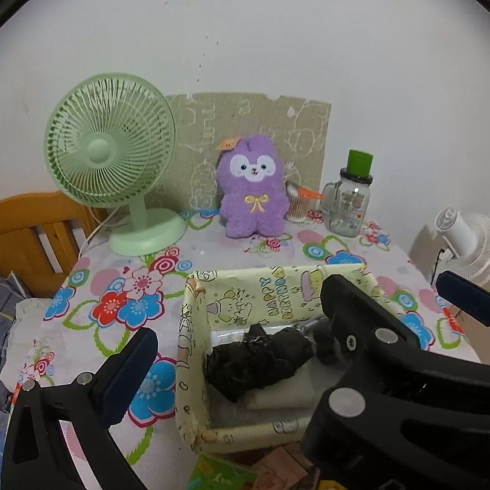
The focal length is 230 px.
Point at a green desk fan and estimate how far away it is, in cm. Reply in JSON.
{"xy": [110, 131], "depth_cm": 22.9}
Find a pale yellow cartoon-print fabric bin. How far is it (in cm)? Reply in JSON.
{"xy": [219, 300], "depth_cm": 23.7}
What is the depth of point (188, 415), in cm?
11.6
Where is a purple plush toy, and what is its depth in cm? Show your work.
Position in the image: (254, 204)
Opposite edges: (223, 190), (283, 184)
Size in the image = √((283 − 223)² + (190 − 184)²) = 60 px
Real size ≈ 12.0 cm
Distance = focal length × real size ÷ size in the image = 230 × 12.0 ÷ 60 = 46.0 cm
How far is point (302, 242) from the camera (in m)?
0.452
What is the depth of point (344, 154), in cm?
50.6
